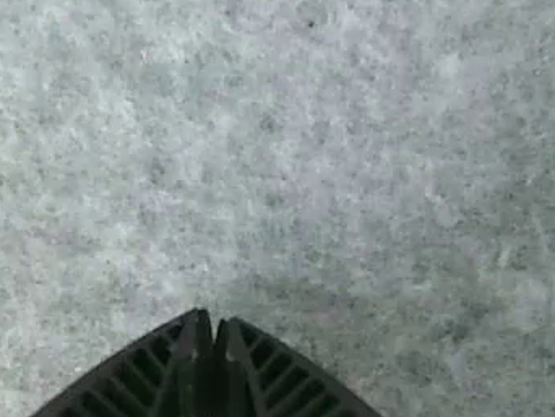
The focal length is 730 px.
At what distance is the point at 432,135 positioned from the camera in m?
0.145

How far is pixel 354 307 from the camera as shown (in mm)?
140

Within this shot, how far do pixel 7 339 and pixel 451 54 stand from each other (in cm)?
10.1

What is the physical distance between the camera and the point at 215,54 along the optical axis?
143 millimetres

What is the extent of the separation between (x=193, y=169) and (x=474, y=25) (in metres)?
0.063

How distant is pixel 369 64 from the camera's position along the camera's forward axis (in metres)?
0.146

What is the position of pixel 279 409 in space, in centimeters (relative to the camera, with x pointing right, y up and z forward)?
(0.0, -2.8, 10.2)

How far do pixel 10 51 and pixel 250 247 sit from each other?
5.9 centimetres

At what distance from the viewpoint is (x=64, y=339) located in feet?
0.440

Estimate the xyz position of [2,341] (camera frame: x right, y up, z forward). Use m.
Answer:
(-0.050, -0.024, 0.133)

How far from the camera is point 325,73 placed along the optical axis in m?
0.145

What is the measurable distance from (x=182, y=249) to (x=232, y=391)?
35 mm

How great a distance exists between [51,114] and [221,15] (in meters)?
0.038

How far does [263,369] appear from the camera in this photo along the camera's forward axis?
0.112m

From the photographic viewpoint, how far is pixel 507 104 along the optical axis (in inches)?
5.82

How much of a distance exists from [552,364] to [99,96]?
10.1 cm

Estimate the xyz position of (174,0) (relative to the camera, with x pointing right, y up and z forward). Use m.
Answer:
(-0.020, 0.040, 0.143)

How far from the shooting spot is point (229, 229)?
5.49 inches
